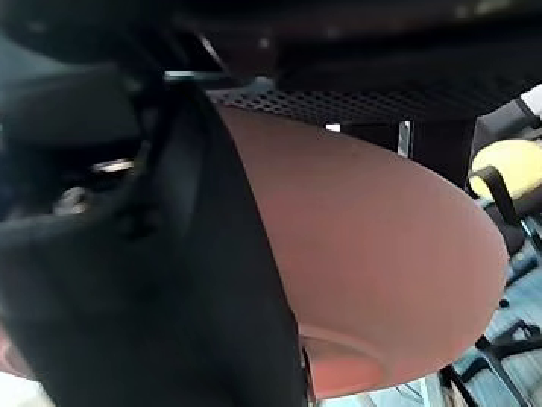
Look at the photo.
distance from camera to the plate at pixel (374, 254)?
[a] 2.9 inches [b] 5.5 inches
[a] 2.9 inches
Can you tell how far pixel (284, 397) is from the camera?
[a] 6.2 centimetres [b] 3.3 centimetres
[a] 6.2 centimetres
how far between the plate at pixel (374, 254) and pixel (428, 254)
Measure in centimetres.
1.1 centimetres
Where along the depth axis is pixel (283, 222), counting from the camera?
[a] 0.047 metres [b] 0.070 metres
[b] 0.070 metres
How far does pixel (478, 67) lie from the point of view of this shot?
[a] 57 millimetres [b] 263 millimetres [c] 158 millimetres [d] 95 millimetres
[a] 57 millimetres
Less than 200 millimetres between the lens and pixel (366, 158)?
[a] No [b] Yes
[b] Yes
